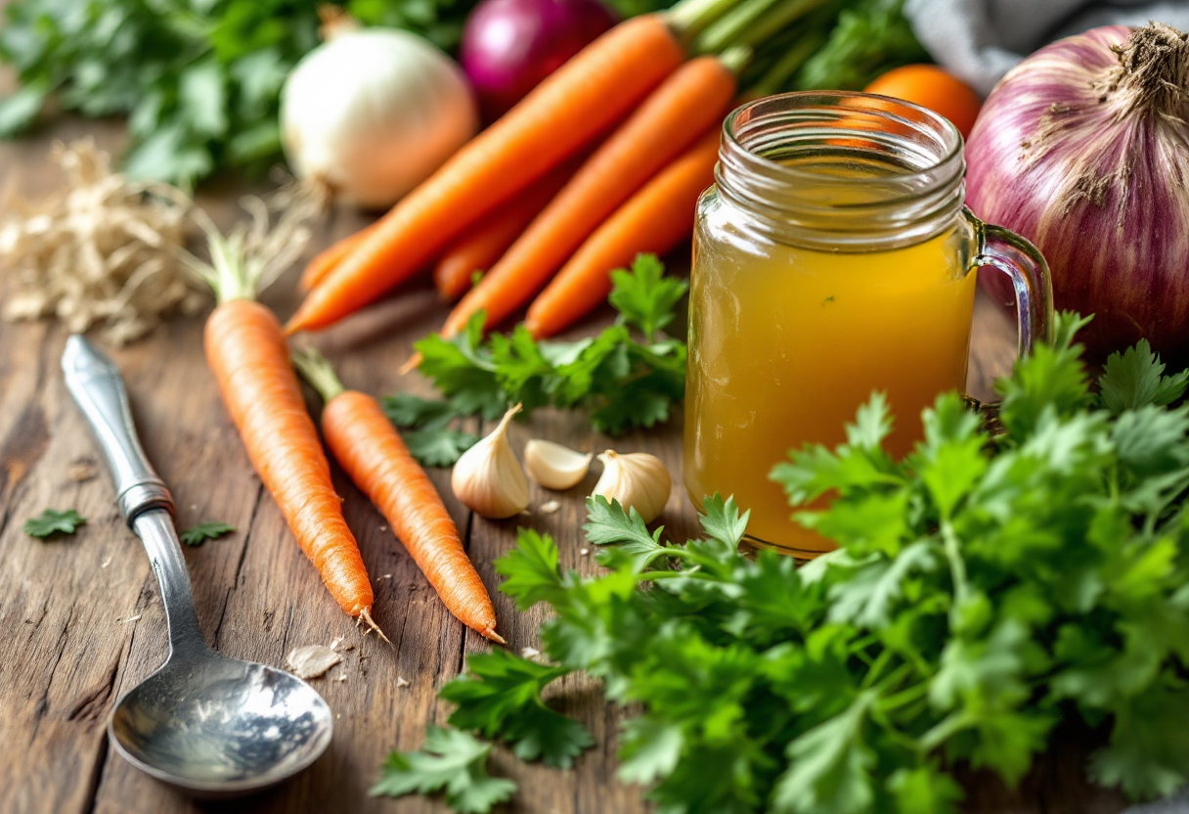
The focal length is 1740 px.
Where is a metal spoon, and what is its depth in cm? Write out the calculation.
Location: (194, 682)
Opposite edges: (72, 336), (247, 792)
Span in the image = √((247 − 72)² + (792 − 336)²) = 488 px
Real span ≈ 13.6 cm
Distance from the camera = focal length × real span / span in the image = 1740 × 13.6 / 488 = 48.5 cm
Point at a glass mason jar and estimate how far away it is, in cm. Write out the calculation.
Location: (831, 288)
Opposite edges: (753, 542), (909, 106)
Span in the image = √((909 − 753)² + (542 − 106)²) = 463 px
Real span ≈ 13.2 cm
Distance from the camera = focal length × real span / span in the image = 1740 × 13.2 / 463 = 49.6 cm
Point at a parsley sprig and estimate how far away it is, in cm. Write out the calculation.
Location: (573, 367)
Opposite edges: (435, 384), (682, 342)
Span in the image = √((682 − 435)² + (384 − 342)²) = 251 px
Real span ≈ 8.5 cm
Distance from the camera = focal length × real span / span in the image = 1740 × 8.5 / 251 = 58.9 cm
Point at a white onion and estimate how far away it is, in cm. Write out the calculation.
Location: (374, 113)
Opposite edges: (284, 137), (468, 89)
Span in the image = √((468 − 284)² + (137 − 89)²) = 190 px
Real span ≈ 7.8 cm
Distance from the camera = focal length × real span / span in the image = 1740 × 7.8 / 190 = 71.4 cm
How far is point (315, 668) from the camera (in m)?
0.508
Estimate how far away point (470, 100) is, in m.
0.729
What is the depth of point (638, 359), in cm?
59.0
